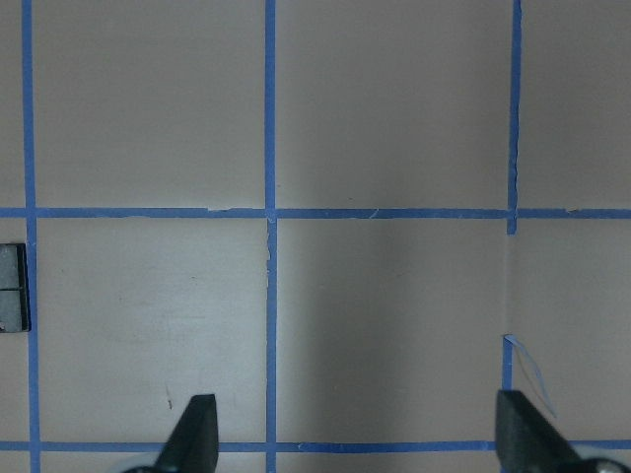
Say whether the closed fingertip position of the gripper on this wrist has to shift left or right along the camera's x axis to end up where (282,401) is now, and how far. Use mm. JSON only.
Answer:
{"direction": "left", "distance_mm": 49}

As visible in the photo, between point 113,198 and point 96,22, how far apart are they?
0.174 meters

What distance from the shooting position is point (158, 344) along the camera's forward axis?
1.522ft

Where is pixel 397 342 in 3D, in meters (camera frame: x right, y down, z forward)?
(0.081, 0.106, 0.466)

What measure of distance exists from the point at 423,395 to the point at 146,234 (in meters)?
0.326

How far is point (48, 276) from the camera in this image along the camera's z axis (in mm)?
460

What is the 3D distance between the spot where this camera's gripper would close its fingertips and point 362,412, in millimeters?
333

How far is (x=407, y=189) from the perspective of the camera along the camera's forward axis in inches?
18.10

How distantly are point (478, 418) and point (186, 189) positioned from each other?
1.241 ft

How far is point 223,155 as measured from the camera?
0.457m

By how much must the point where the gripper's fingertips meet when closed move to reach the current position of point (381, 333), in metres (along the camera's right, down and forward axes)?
(0.052, 0.040, 0.305)

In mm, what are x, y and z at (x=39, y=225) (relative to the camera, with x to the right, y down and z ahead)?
(-279, -13, 458)

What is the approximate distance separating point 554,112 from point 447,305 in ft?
0.728

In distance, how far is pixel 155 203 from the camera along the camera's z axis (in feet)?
1.503

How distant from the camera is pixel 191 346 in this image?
464 mm

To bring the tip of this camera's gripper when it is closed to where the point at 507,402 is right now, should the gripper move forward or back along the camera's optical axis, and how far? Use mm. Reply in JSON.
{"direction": "back", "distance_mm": 24}

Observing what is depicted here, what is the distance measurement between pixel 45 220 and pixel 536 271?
1.633ft

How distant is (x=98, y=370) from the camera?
464mm

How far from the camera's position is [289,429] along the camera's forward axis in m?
0.469

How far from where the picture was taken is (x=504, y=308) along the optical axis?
1.528 feet

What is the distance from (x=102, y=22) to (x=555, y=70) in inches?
17.82

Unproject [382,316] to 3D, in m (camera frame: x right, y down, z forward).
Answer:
(0.065, 0.080, 0.465)
